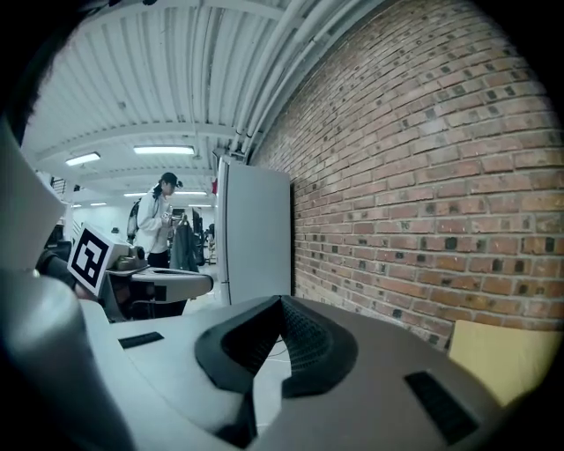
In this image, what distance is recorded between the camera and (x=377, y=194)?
0.498m

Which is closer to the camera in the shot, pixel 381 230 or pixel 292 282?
pixel 381 230

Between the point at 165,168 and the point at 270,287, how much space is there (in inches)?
174.87

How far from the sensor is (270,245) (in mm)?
985

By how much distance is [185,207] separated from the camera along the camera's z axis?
343.7 centimetres

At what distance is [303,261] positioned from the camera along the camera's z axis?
3.312 ft

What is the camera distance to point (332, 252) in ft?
2.439

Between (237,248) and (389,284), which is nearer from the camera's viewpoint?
(389,284)

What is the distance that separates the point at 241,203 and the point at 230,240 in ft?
0.879

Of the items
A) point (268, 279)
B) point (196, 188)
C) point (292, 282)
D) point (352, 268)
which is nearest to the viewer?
point (352, 268)

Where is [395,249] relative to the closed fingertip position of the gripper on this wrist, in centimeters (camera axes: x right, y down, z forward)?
(45.5, 2.7, 32.6)

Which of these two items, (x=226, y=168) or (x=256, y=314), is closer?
(x=256, y=314)

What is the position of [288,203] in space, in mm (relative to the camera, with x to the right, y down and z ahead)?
(52, -213, 1060)

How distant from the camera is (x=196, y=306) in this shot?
1450mm

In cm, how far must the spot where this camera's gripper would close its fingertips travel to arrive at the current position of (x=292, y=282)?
114.3

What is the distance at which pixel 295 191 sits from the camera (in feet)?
3.616

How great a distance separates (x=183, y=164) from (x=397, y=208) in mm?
4450

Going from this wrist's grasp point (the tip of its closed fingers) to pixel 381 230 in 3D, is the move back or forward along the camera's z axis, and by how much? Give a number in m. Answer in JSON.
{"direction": "forward", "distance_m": 0.383}

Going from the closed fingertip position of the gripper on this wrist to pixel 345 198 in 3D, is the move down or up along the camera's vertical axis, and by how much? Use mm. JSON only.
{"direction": "up", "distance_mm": 216}

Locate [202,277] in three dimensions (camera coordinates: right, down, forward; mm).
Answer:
(-109, 65, 160)

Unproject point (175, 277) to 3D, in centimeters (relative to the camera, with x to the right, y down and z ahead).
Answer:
(-13.3, 6.0, 13.5)

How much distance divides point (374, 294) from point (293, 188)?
0.961m

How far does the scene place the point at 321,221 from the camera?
83.4cm

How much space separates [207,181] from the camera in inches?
143.85

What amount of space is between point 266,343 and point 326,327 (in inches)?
2.13

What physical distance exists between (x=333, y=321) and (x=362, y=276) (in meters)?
0.633

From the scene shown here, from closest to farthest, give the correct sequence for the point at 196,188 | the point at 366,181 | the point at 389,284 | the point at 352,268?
the point at 389,284
the point at 366,181
the point at 352,268
the point at 196,188
